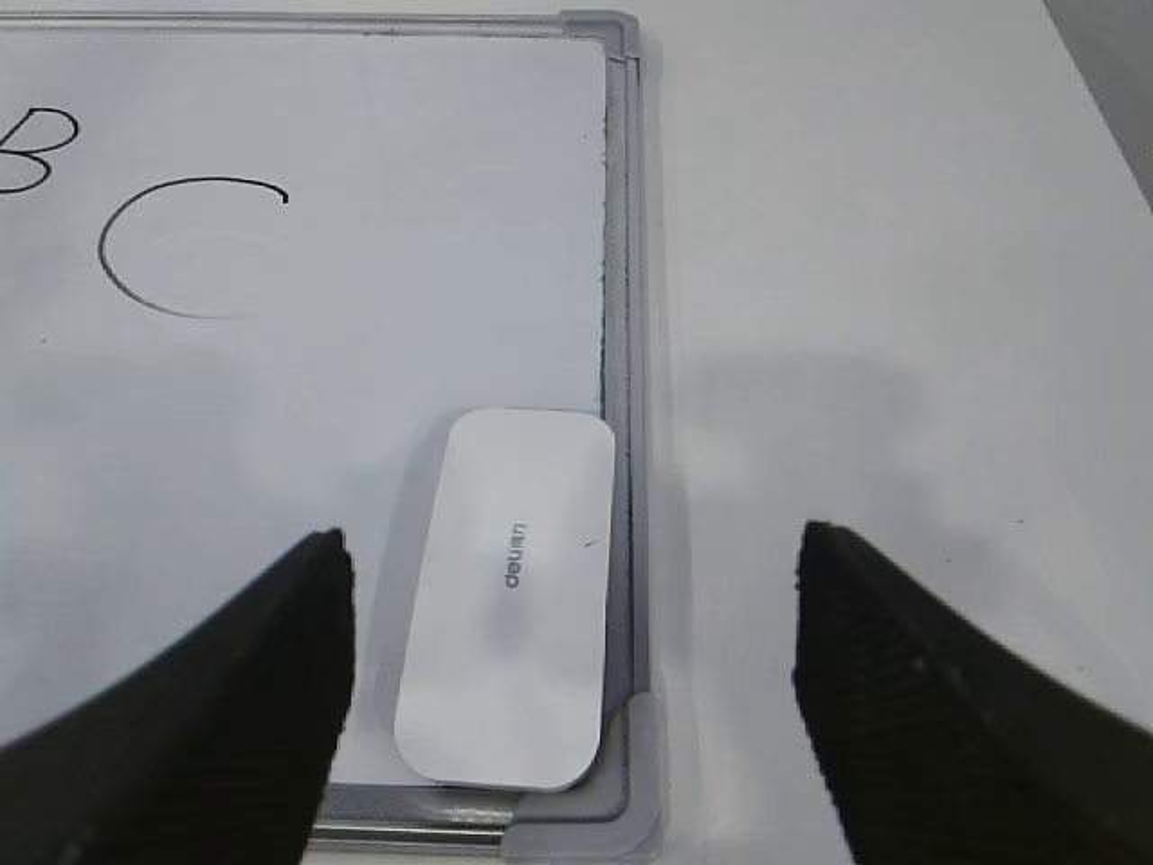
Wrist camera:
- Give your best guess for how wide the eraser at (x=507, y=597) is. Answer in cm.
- 6.0 centimeters
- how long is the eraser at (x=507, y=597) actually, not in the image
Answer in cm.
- 13.2 centimeters
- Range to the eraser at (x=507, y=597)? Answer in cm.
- 27.8 centimeters
